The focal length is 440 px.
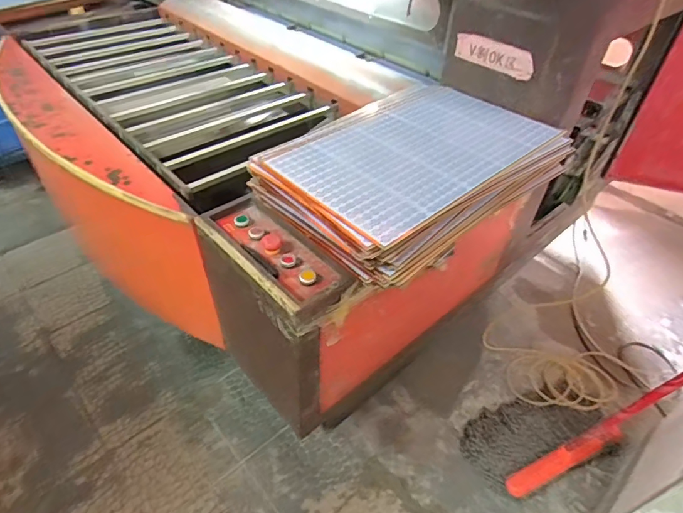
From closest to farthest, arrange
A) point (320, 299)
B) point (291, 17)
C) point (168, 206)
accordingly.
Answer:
point (320, 299) → point (168, 206) → point (291, 17)

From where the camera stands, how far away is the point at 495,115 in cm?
104.4

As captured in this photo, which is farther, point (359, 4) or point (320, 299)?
point (359, 4)

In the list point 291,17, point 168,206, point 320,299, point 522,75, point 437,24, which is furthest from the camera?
point 291,17

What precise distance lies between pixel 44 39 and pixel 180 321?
1194mm

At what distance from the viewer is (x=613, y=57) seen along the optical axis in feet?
5.964

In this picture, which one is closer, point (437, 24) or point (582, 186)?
point (437, 24)

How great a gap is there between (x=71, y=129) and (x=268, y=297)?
0.768 m

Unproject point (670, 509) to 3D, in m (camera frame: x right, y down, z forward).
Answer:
(0.713, 0.548, 0.963)

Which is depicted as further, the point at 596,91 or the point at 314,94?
the point at 596,91

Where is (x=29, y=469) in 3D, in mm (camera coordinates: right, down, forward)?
(-1013, 689, 1416)

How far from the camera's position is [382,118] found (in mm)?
1030

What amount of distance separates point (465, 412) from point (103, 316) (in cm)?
149.5

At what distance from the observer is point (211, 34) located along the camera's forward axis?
1648mm

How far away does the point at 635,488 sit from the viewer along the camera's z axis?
134.1 cm

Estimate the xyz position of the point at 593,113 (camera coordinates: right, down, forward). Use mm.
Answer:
(787, -447, 1395)

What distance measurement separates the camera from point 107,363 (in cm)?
167.2

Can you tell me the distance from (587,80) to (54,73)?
60.56 inches

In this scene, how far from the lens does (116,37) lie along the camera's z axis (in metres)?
1.682

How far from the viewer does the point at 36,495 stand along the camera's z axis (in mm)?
1360

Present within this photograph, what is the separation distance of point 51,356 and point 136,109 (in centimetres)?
98.3

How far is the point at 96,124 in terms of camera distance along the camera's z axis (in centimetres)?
113.6

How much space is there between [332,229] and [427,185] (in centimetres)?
21.1
